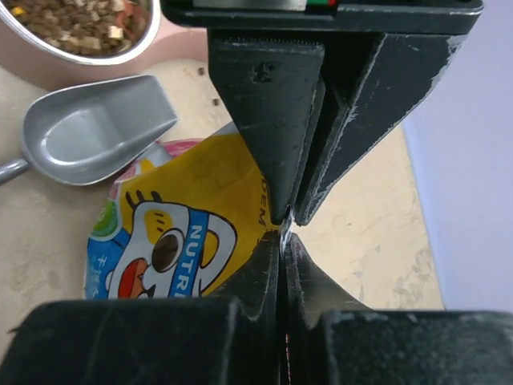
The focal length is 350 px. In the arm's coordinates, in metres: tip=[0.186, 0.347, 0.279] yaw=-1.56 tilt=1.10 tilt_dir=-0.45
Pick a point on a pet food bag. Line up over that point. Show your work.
Pet food bag: pixel (183, 224)
Where the gripper would land: (236, 255)
Gap right in the picture ≈ -0.013 m
Gap up in the picture ≈ 0.015 m
Picture right, in the arm's axes = (cos(yaw), sin(yaw)) = (cos(-1.56), sin(-1.56)) = (0.011, -1.000)
Picture up, in the arm's axes = (-sin(yaw), cos(yaw)) = (1.000, 0.011)
Move = gap right * picture right + gap up * picture up = -0.013 * (0.011, -1.000) + 0.015 * (1.000, 0.011) = (0.015, 0.013) m
Target = tip + move = (0.186, 0.347) + (0.015, 0.013) = (0.201, 0.360) m
Distance to move = sqrt(0.015^2 + 0.013^2) = 0.01985 m
Lined up before the move (within 0.02 m)? 0.01985 < 0.02, so yes
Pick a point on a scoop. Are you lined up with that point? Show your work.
Scoop: pixel (93, 123)
Where the gripper would land: (236, 255)
Gap right in the picture ≈ -0.022 m
Gap up in the picture ≈ 0.117 m
Picture right, in the arm's axes = (cos(yaw), sin(yaw)) = (cos(-1.56), sin(-1.56)) = (0.011, -1.000)
Picture up, in the arm's axes = (-sin(yaw), cos(yaw)) = (1.000, 0.011)
Move = gap right * picture right + gap up * picture up = -0.022 * (0.011, -1.000) + 0.117 * (1.000, 0.011) = (0.117, 0.023) m
Target = tip + move = (0.186, 0.347) + (0.117, 0.023) = (0.303, 0.370) m
Distance to move = sqrt(0.117^2 + 0.023^2) = 0.119 m
Lined up (within 0.02 m)? 0.119 >= 0.02, so no
